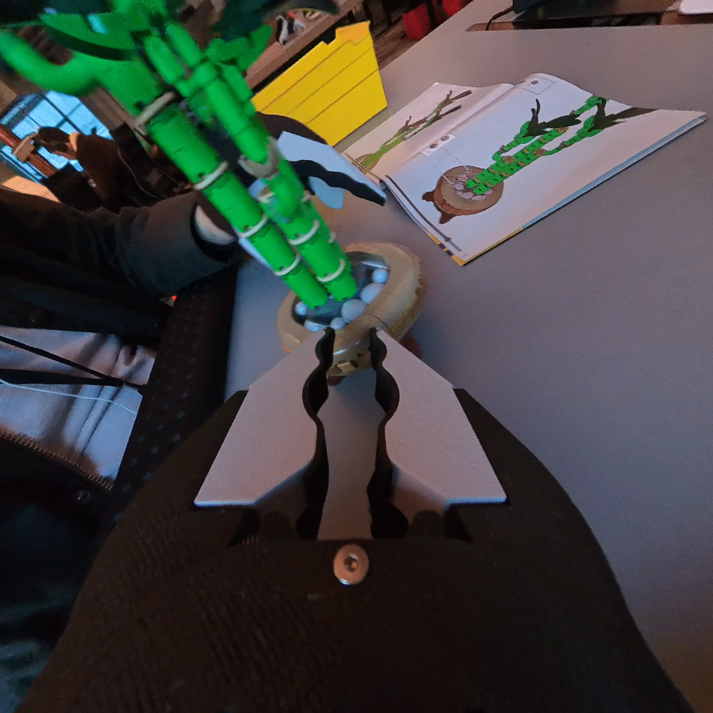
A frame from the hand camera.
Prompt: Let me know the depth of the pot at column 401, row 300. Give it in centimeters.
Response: 16.2 cm

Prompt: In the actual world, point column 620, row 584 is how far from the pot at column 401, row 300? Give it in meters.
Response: 0.141 m

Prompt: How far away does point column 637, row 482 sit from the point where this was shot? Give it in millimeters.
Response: 117 mm

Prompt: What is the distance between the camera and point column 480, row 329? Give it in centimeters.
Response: 18.8 cm

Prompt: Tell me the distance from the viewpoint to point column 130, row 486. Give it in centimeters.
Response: 22.9 cm

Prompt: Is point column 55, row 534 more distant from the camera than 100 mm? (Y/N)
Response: Y

